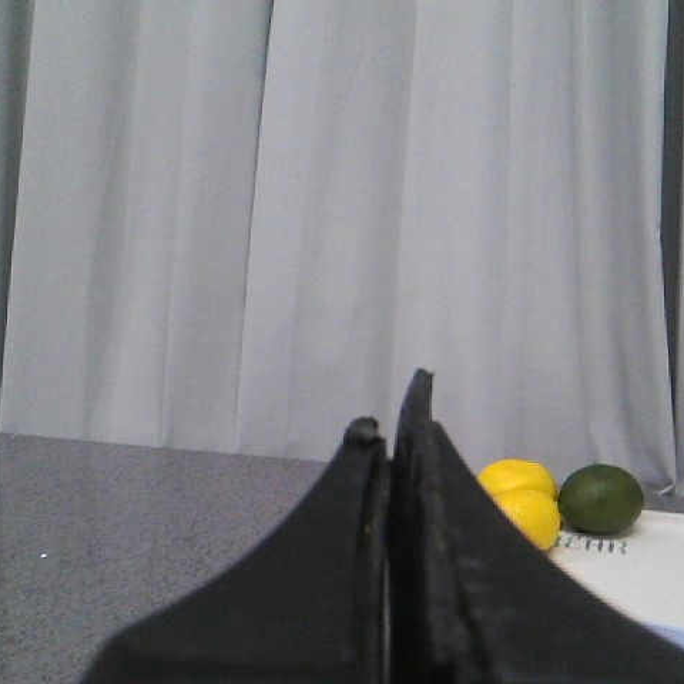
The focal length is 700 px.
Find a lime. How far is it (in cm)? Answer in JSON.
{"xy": [603, 498], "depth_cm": 66.7}
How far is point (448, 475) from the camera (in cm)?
9.8
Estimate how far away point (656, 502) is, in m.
0.80
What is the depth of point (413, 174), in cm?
80.8
